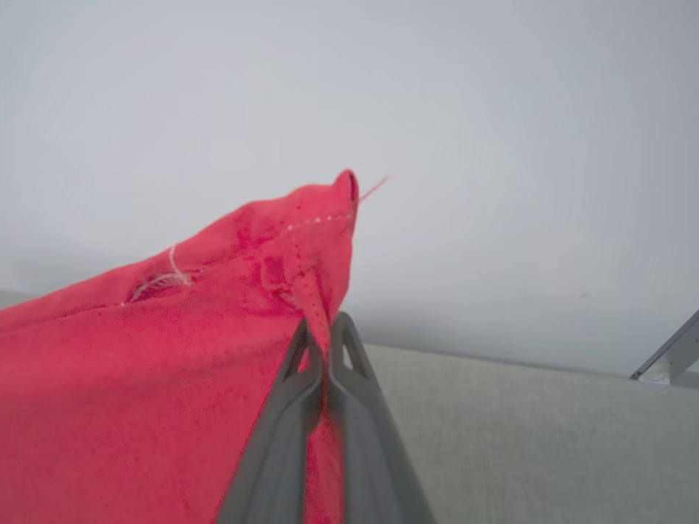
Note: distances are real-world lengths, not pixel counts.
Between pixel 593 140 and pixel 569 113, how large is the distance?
2.8 cm

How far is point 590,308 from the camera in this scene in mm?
378

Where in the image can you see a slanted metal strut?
(689,342)

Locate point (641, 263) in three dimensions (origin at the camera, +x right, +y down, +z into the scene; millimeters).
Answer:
(254, 1, 331)

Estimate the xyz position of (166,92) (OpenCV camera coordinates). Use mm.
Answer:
(-146, -136, 273)

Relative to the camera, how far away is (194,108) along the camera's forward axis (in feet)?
0.923

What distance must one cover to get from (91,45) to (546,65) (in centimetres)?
32.2

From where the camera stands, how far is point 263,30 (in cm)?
23.4

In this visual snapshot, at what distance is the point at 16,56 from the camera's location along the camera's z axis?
263mm

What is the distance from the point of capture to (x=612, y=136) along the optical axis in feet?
0.840

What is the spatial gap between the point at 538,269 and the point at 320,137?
0.238 m

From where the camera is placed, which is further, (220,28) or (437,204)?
(437,204)

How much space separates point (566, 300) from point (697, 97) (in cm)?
20.2

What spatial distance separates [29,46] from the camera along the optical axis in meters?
0.256

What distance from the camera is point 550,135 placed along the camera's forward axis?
26.2 centimetres

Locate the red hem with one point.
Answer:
[289,248]

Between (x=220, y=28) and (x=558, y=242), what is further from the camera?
(x=558, y=242)

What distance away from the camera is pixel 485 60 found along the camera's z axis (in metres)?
0.232

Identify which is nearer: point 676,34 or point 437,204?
point 676,34
